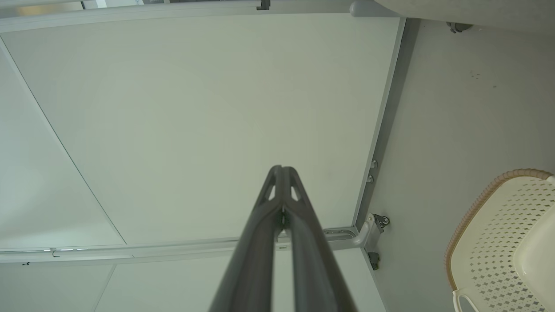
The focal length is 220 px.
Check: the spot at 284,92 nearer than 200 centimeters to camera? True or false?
true
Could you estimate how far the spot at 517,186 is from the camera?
around 31.9 centimeters
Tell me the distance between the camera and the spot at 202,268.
around 95.7 centimeters
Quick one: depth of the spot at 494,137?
around 46.1 centimeters
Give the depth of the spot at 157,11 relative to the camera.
around 57.9 centimeters
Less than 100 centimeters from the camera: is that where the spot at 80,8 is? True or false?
true
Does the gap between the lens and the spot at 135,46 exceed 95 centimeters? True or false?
false
